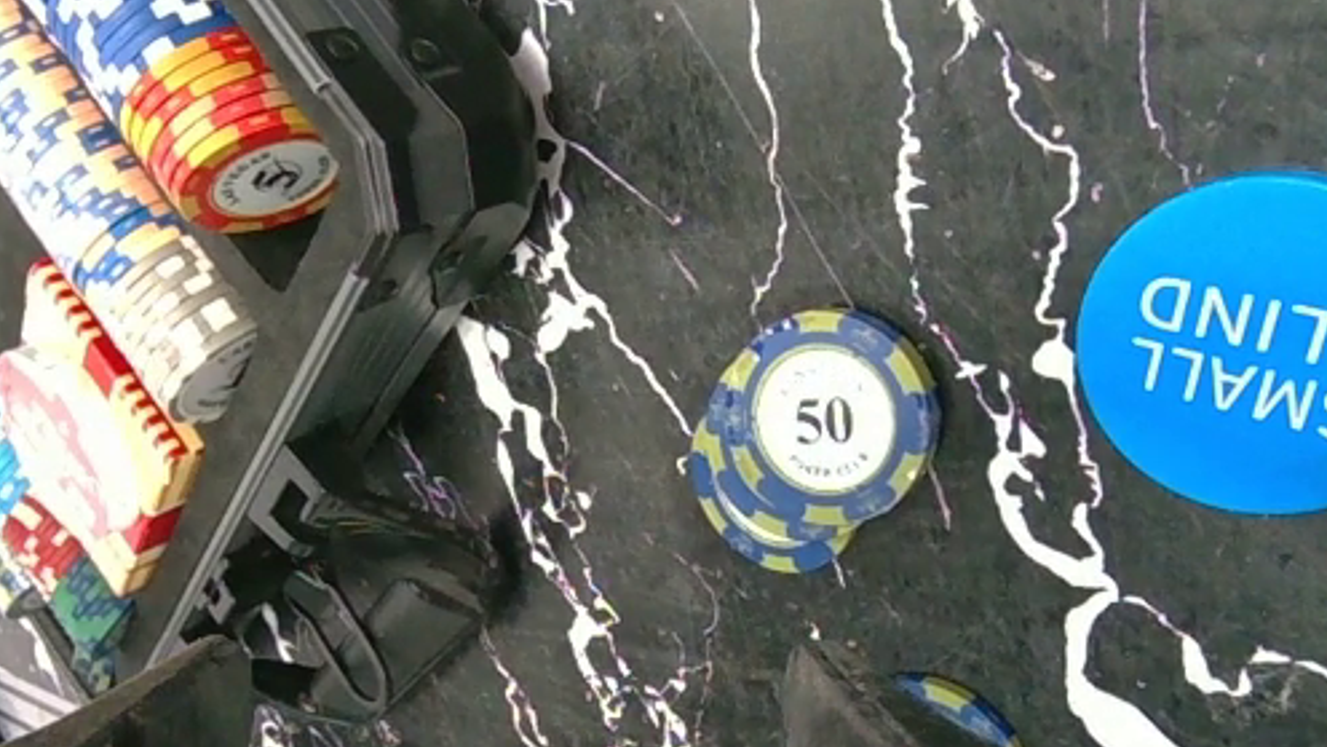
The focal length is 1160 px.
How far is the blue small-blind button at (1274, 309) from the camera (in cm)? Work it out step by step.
Physical size ≈ 4.9 cm
Opposite edges: (1274, 172), (1274, 512)
Size in pixels = 512 - 172 = 340 px
Distance = focal length × physical size / size in pixels = 1160 × 4.9 / 340 = 16.7 cm
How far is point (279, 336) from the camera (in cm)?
25.0
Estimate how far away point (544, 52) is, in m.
0.236
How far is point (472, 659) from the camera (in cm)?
34.9
